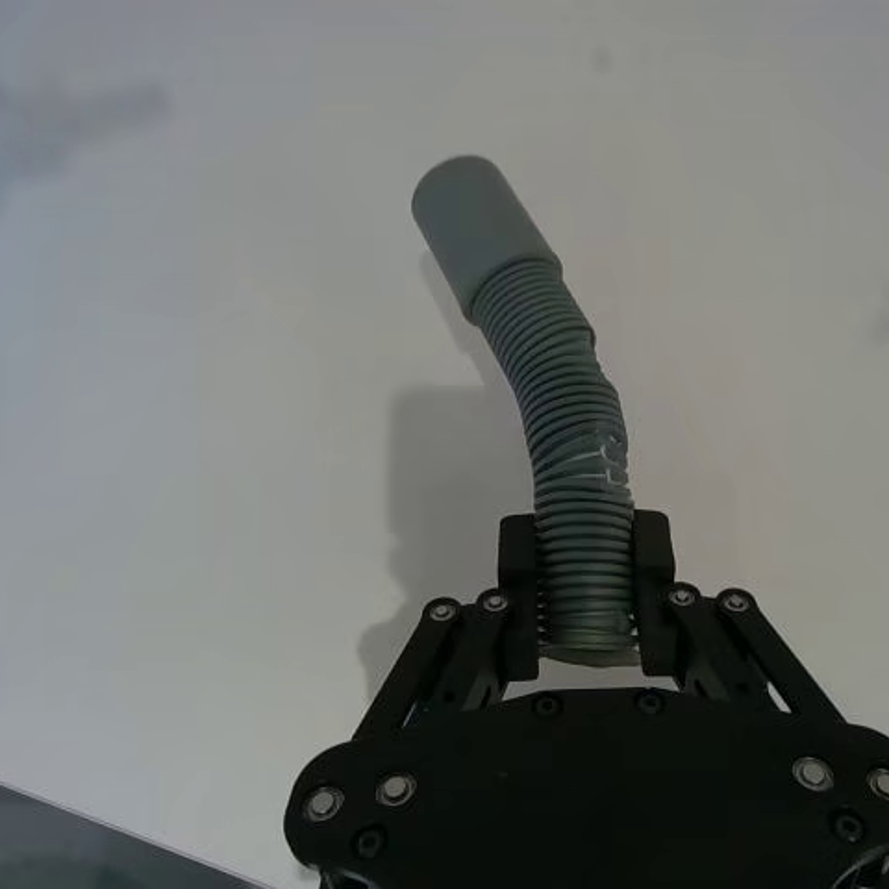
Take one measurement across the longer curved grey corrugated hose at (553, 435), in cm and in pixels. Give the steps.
Real size ~ 13.2 cm
Opposite edges: (472, 156), (621, 665)
Size in pixels = sqrt((621 - 472)**2 + (665 - 156)**2) = 530 px
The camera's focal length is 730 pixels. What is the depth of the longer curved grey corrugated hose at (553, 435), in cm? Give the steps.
Depth = focal length * real size / size in pixels = 730 * 13.2 / 530 = 18.2 cm
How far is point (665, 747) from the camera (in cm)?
10.9
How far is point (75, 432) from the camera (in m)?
0.227
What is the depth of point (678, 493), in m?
0.203
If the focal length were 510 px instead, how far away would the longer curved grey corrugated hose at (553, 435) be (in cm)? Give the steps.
Depth = focal length * real size / size in pixels = 510 * 13.2 / 530 = 12.7 cm
